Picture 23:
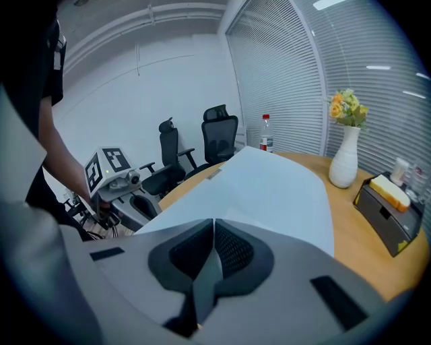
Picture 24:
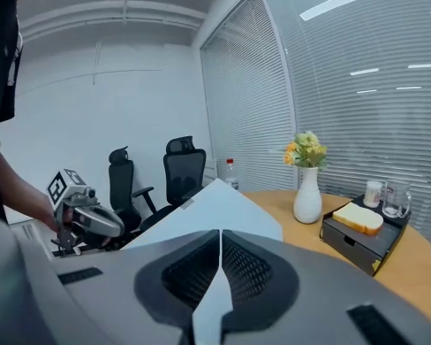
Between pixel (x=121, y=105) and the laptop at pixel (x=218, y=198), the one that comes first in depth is the laptop at pixel (x=218, y=198).
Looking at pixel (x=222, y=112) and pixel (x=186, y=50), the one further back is pixel (x=186, y=50).
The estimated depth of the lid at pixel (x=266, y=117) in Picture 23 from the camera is 0.408 meters.
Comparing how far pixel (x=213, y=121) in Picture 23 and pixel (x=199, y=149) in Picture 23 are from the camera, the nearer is pixel (x=213, y=121) in Picture 23.
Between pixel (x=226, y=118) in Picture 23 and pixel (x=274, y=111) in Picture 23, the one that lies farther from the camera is pixel (x=226, y=118) in Picture 23.
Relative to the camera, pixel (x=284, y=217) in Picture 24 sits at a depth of 0.473 meters.
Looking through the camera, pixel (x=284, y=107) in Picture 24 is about 0.735 meters away.
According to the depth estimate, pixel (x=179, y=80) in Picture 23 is 1.146 meters from the camera.
